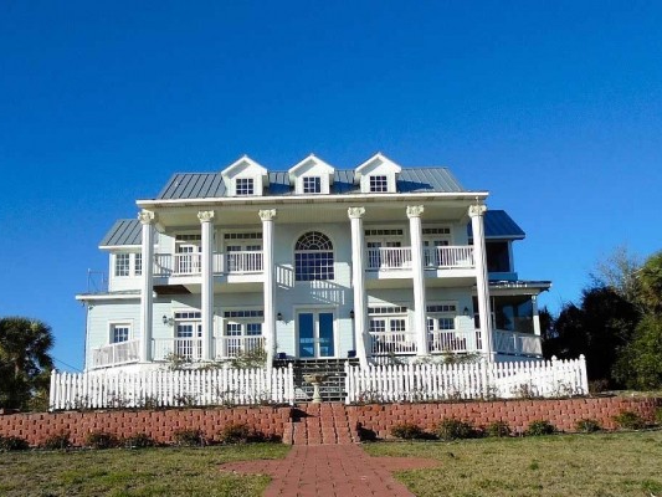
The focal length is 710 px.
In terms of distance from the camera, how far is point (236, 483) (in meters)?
9.30

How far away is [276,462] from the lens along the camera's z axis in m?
11.8

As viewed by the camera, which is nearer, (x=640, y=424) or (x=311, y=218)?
(x=640, y=424)

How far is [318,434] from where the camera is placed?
15.6 meters

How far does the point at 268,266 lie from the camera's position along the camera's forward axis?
82.1 feet

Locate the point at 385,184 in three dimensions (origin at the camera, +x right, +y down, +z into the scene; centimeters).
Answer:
(210, -246, 2726)

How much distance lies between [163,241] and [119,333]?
4.17 meters

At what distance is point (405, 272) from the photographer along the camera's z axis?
26.0 meters

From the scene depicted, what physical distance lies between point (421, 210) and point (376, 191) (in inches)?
83.8

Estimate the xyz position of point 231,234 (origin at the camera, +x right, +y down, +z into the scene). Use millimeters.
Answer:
(-3947, -567, 28047)

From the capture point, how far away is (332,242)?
2780 centimetres

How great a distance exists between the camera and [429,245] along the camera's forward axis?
93.1 ft

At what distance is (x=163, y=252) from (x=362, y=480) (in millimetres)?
19926

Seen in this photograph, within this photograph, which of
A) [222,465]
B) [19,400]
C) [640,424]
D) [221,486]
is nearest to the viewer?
[221,486]

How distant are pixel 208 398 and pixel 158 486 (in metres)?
8.96

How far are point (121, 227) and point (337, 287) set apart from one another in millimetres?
10449

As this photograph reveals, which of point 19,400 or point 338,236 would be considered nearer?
point 19,400

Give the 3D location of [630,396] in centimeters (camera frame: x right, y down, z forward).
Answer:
(728, 361, 1734)

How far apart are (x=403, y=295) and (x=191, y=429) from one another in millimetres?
13141

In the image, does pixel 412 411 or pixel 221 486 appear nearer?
pixel 221 486

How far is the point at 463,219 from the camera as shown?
92.9ft

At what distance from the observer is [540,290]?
27891mm

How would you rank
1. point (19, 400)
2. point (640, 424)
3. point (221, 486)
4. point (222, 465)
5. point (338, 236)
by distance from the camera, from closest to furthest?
point (221, 486) → point (222, 465) → point (640, 424) → point (19, 400) → point (338, 236)
